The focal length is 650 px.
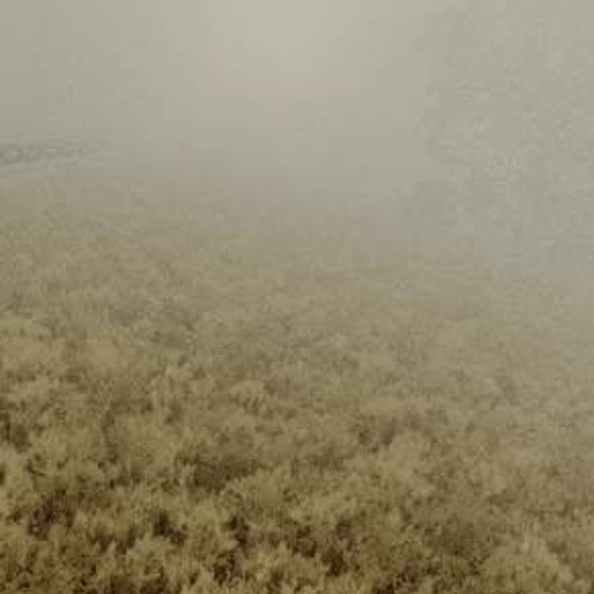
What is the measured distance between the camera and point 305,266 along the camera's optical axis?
1823 centimetres

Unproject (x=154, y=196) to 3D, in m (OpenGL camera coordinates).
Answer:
(-5.45, 3.72, -26.02)

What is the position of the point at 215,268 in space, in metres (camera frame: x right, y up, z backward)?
(-1.88, 0.60, -15.60)

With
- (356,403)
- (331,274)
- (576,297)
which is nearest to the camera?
(356,403)

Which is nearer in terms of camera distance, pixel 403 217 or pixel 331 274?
pixel 331 274

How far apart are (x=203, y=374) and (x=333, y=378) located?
193 cm

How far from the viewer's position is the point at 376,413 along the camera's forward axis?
26.2 ft

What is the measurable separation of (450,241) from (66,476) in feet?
90.3

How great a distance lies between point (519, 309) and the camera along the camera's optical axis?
54.6 ft

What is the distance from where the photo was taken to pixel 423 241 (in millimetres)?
29123

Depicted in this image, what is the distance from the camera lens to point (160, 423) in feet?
23.2

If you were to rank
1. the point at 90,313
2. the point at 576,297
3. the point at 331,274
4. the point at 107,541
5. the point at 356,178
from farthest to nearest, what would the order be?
the point at 356,178, the point at 576,297, the point at 331,274, the point at 90,313, the point at 107,541

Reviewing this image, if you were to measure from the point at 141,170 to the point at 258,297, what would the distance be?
72.6ft

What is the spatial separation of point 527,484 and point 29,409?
535 centimetres

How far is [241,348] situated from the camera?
9009mm

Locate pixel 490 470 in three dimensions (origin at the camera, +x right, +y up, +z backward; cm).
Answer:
(206, -186, -668)

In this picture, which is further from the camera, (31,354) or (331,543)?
(31,354)

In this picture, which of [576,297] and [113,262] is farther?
[576,297]

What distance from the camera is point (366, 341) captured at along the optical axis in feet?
38.0

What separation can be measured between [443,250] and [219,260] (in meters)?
13.6
